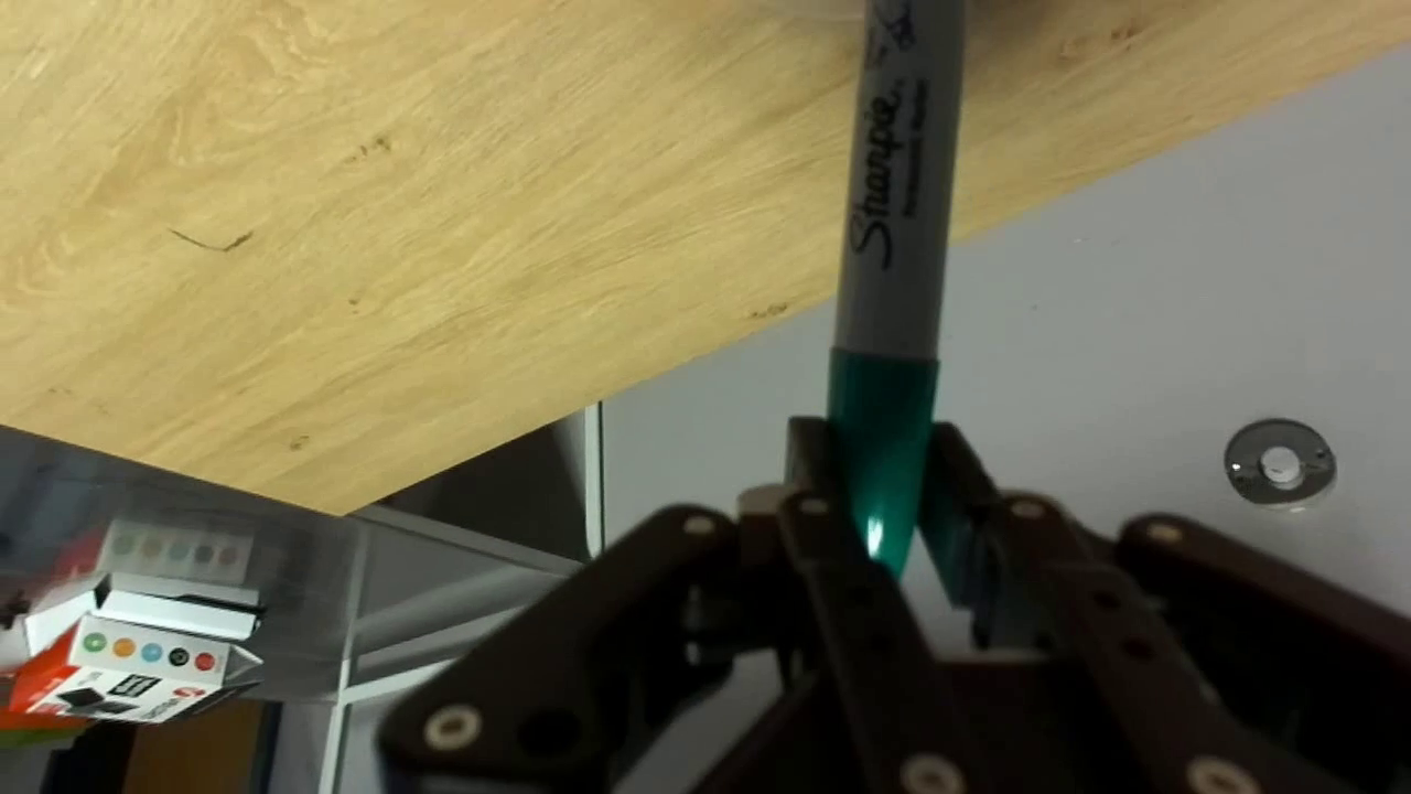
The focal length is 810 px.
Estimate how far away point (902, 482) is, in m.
0.152
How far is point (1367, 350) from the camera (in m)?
0.609
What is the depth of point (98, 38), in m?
0.315
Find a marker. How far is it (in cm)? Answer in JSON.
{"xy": [884, 367], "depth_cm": 15.1}
